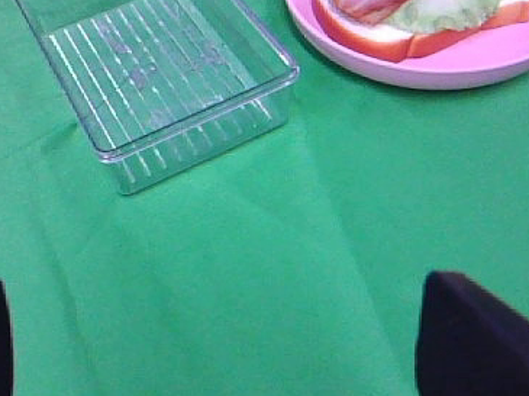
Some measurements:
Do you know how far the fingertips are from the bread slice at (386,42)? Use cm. 38.6 cm.
